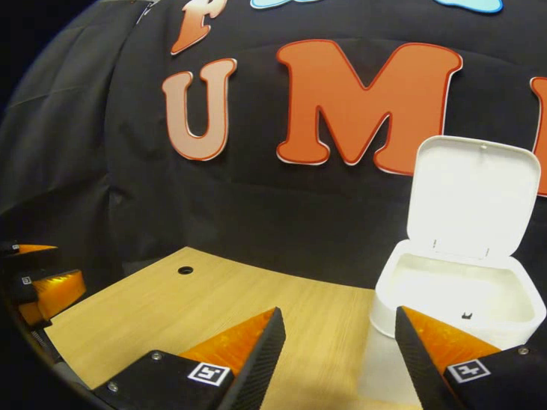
[INFO] measured depth of the point at (342, 107): 42 cm
[INFO] farther from viewpoint the point at (244, 341) vs the point at (477, 238): The point at (477, 238)
[INFO] more distant: the point at (350, 341) or the point at (429, 159): The point at (350, 341)
[INFO] foreground pick, the point at (420, 360) vs the point at (448, 283): The point at (420, 360)
[INFO] the point at (350, 341) / the point at (477, 238) distance: 33 cm
